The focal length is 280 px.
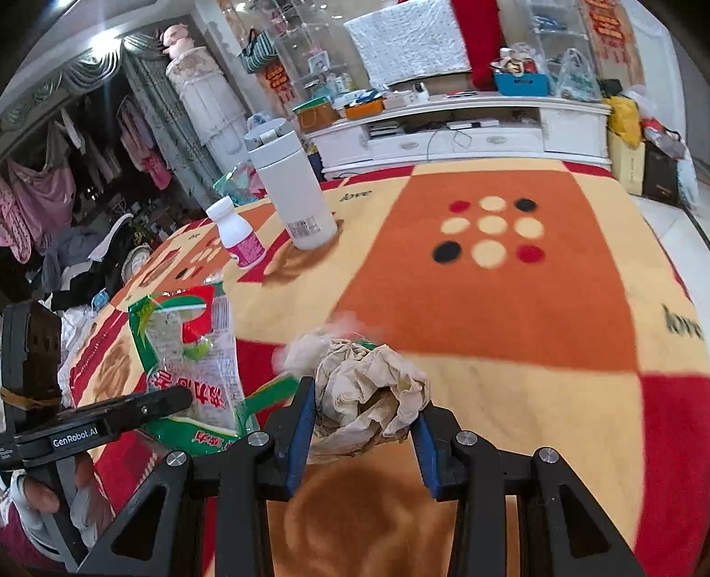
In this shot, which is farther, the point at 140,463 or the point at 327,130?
the point at 327,130

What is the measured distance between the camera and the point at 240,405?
0.156 meters

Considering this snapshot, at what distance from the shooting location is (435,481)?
61 mm

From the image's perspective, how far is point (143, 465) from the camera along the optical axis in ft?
0.610

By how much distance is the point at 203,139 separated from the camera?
1960 millimetres

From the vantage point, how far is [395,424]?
0.083 m

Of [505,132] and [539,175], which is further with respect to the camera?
[505,132]

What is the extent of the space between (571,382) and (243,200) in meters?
2.516

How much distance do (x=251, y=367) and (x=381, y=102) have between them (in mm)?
1670

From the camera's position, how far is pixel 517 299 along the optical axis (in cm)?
19.1

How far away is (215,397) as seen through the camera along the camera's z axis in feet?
0.509

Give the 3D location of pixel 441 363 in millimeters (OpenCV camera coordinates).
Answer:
(59, 50, 177)

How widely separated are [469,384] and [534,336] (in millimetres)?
60

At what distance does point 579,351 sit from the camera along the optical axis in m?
0.141

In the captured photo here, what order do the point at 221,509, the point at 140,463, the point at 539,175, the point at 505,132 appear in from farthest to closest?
the point at 505,132
the point at 539,175
the point at 140,463
the point at 221,509

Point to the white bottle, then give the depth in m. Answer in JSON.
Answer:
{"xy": [293, 192], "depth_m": 0.315}

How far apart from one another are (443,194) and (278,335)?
10.76 inches

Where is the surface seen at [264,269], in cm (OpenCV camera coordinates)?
(-12.3, -2.7, 36.7)
